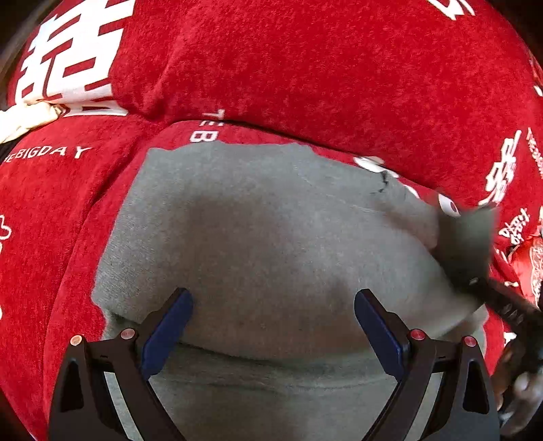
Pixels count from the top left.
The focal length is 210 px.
From where this photo was taken, how far away is the spot at (408, 97)? Reply in plain English.
In camera coordinates, the spot at (408, 97) has a depth of 172 millimeters.
Assess if the spot at (186, 203) is at a larger distance from the camera than the spot at (218, 332).
yes
Need the farther of the spot at (376, 282) and the spot at (326, 114) from the camera. Reply in plain English.
Out of the spot at (376, 282) and the spot at (326, 114), the one further from the camera is the spot at (326, 114).
Tell me the distance from the camera to the spot at (124, 315). Reply in plain English.
The camera is separated from the spot at (124, 315) by 93 millimeters.
The spot at (376, 282) to the spot at (218, 332), how far? Reply in plain English.
The vector from the spot at (376, 282) to the spot at (218, 332) has a length of 120 millimeters.
distance from camera to the spot at (400, 231)? Reply in plain English.
The range from the camera to the spot at (400, 231) is 187 millimeters.
Kindly provide the distance between the spot at (408, 97) and the spot at (186, 203). Reply in plain English.
As the crow flies, the spot at (408, 97) to the spot at (186, 203) is 265 millimeters.
